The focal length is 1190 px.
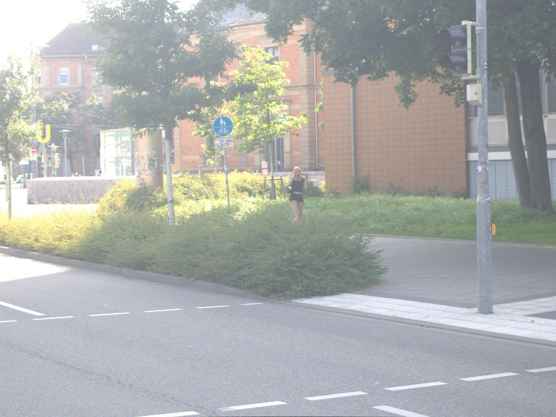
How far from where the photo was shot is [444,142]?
40.3 meters

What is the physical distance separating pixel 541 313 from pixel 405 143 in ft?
93.8

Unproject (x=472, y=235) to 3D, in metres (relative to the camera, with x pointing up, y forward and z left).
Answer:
(-0.52, 23.05, -3.78)

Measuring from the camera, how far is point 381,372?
387 inches

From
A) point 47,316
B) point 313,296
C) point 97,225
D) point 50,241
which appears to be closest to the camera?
point 47,316

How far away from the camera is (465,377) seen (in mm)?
9479

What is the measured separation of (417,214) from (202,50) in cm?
874

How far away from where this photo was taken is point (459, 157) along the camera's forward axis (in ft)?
131

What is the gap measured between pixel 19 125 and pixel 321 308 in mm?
18798

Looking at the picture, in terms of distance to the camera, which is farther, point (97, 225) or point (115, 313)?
point (97, 225)

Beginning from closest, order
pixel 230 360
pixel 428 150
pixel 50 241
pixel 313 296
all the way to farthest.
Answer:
pixel 230 360
pixel 313 296
pixel 50 241
pixel 428 150

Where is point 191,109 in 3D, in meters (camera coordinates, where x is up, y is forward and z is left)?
(1.60, 19.45, 1.40)

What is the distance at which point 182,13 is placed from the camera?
2057cm

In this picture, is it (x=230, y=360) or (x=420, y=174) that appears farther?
(x=420, y=174)

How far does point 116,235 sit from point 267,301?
22.2 feet

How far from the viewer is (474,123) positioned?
3937 centimetres

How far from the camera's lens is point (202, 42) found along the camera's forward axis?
2091cm

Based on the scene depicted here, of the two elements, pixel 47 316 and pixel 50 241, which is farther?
pixel 50 241

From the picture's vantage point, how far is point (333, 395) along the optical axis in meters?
8.72

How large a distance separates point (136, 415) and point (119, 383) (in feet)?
4.51

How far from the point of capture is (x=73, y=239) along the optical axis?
936 inches

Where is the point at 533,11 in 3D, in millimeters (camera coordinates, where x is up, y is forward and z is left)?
(3397, 20636, -4440)

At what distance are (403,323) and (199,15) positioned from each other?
8.93 m
